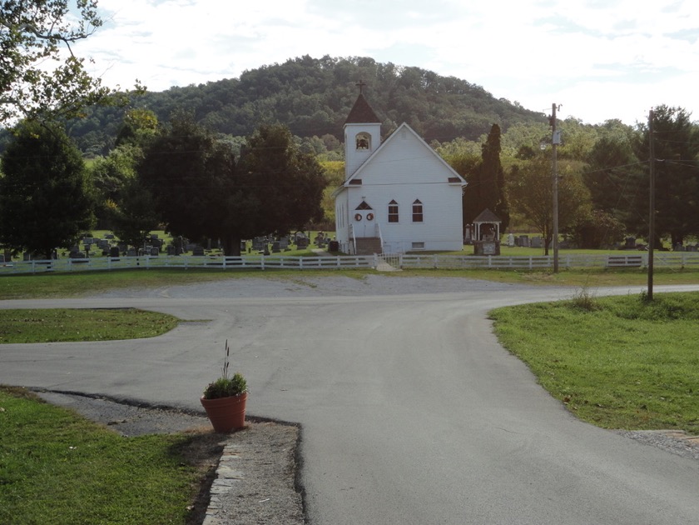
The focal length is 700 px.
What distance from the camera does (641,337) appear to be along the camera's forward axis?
19781mm

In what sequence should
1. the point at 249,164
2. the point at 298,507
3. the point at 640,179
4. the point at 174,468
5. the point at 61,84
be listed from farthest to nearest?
the point at 640,179
the point at 249,164
the point at 61,84
the point at 174,468
the point at 298,507

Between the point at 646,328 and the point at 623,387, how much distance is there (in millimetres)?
10087

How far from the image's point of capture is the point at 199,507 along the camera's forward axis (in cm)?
660

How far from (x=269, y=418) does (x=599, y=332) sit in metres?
13.6

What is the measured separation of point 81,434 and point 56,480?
217cm

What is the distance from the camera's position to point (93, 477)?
7395mm

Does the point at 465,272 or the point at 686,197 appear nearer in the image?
the point at 465,272

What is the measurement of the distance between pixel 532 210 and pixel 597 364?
110ft

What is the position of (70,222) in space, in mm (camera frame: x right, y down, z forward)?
(-18595, -2688, 46750)

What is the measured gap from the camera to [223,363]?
49.3 ft

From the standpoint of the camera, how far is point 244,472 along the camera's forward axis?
7449mm

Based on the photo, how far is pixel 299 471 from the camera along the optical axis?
24.7ft

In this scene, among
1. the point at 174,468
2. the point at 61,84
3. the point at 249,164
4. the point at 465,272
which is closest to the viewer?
the point at 174,468

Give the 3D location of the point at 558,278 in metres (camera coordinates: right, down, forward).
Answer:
(10.98, 0.85, 36.81)

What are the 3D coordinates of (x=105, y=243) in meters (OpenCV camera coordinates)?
(-21.45, -1.64, 61.66)

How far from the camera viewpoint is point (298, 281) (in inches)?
1426

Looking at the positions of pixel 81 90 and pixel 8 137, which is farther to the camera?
pixel 8 137

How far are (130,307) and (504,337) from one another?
15147mm

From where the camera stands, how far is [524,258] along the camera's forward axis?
138ft

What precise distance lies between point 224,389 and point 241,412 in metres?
0.44

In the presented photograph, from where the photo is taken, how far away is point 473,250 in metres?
54.1

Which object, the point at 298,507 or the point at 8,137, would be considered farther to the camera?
the point at 8,137
